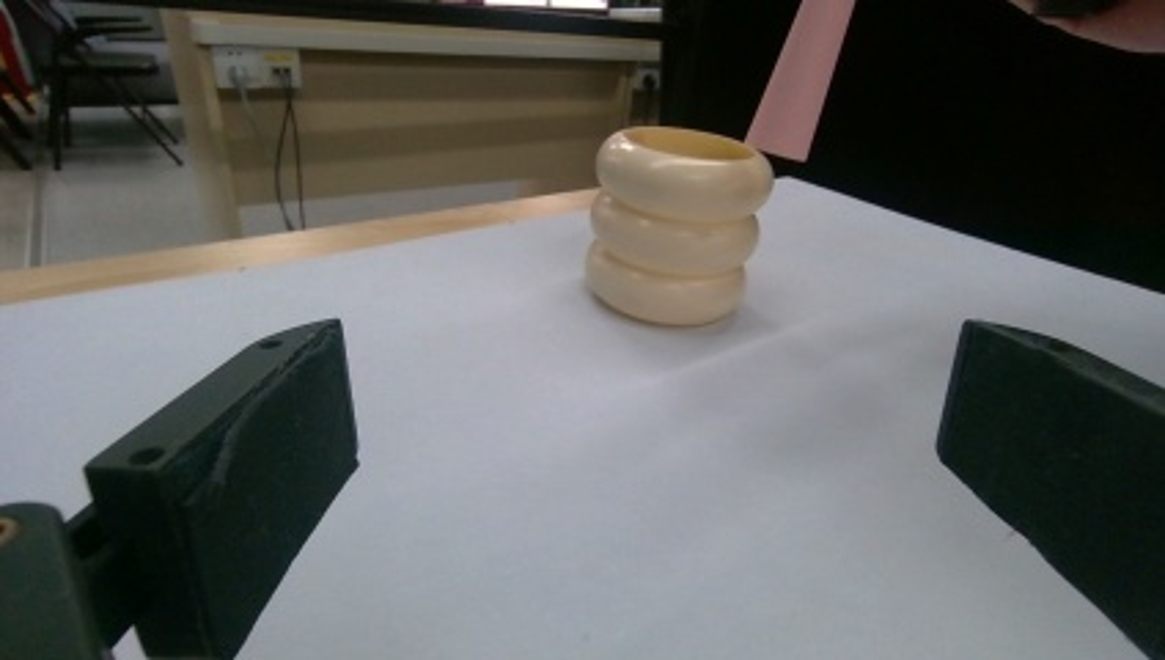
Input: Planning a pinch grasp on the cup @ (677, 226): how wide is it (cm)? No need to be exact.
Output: 10 centimeters
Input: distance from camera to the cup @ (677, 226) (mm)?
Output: 327 millimeters
